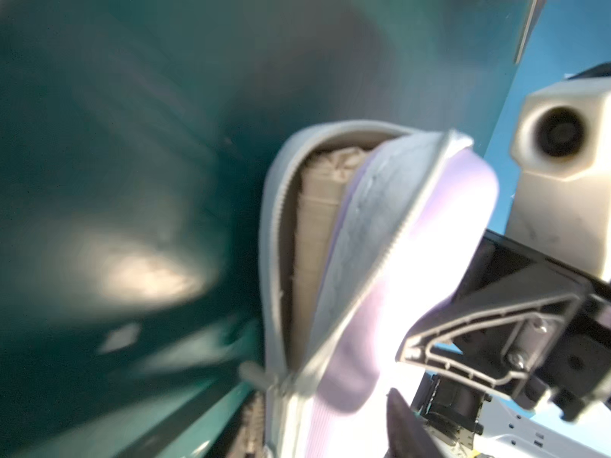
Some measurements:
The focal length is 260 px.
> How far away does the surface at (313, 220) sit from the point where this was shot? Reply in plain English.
The camera is 7.5 cm from the surface at (313, 220).
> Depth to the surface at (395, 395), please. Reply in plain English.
That's 8.1 cm.
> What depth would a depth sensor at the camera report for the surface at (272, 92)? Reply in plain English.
6.3 cm, roughly.
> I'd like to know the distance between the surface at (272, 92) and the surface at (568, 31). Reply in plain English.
It's about 62.9 cm.
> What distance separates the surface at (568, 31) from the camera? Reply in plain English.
Roughly 41.2 cm from the viewpoint.
